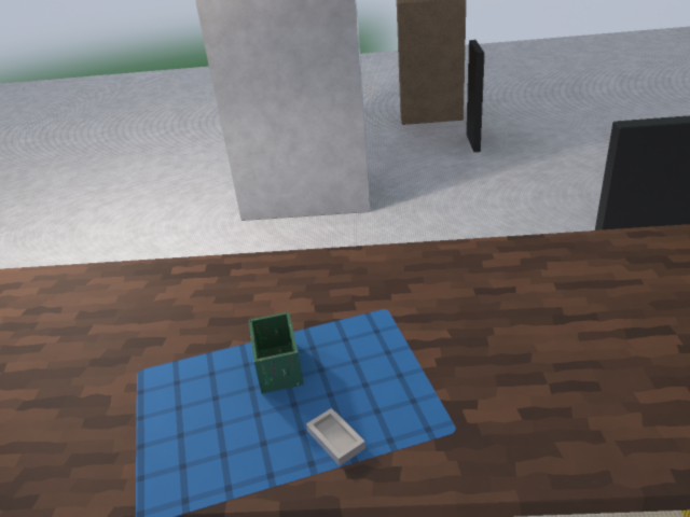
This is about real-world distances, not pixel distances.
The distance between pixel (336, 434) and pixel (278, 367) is 13 centimetres.
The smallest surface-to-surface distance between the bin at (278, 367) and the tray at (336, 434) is 8 centimetres.
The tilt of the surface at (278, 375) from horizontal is 90°.
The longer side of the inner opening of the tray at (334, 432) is 6 centimetres.
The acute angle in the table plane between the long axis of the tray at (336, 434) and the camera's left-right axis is 53°.
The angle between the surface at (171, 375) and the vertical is 90°.
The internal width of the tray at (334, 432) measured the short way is 3 centimetres.
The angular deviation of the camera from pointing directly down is 57°.
